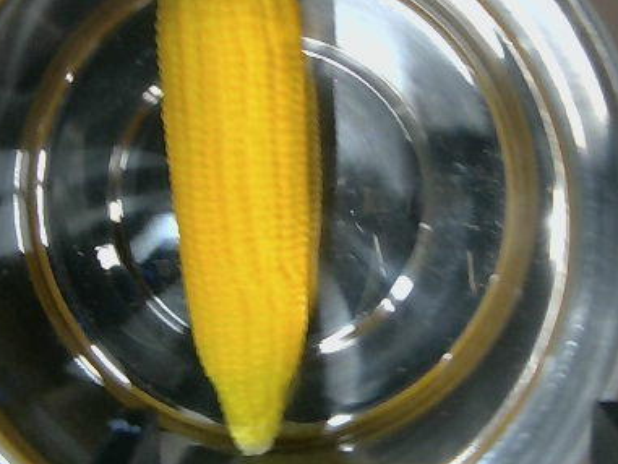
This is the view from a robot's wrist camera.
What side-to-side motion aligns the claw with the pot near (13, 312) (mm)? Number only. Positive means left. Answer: 123
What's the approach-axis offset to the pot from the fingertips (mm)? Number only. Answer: 113
